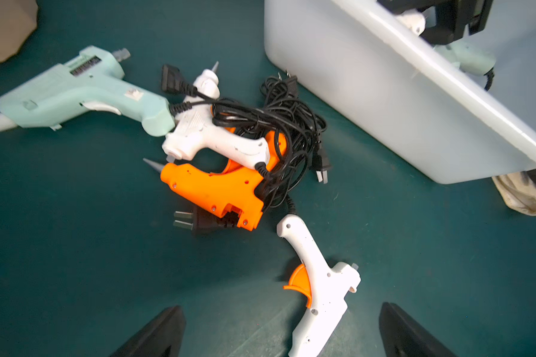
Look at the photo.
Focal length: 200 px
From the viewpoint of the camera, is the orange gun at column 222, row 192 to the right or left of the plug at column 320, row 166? Left.
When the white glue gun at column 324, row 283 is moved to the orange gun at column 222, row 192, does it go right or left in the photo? Left.
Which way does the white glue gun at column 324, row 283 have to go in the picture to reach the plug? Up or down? Up.
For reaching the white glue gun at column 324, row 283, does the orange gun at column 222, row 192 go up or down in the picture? Down.
